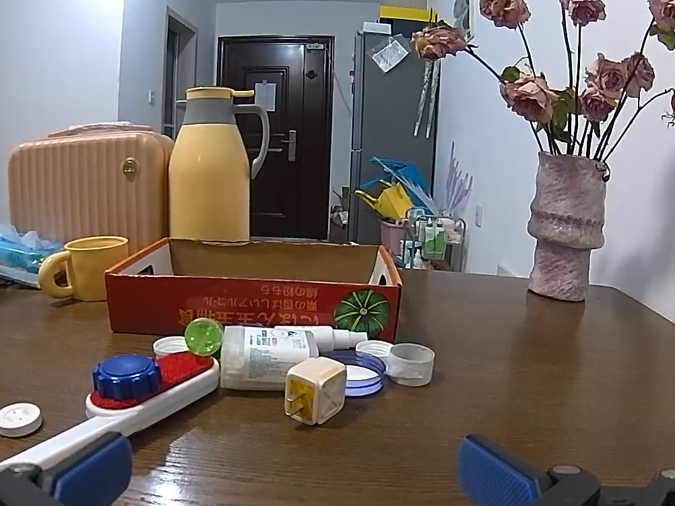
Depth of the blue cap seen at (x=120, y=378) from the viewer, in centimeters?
Approximately 34.5 centimeters.
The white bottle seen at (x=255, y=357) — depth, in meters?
Approximately 0.415 meters.
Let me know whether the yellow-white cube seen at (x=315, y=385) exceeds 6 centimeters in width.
Nope.
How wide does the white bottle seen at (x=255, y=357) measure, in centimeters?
Approximately 7.1 centimeters.
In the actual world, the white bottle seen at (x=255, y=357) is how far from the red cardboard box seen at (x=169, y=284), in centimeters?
Approximately 16.6 centimeters.
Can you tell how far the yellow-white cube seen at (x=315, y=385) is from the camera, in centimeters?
Approximately 37.2 centimeters.
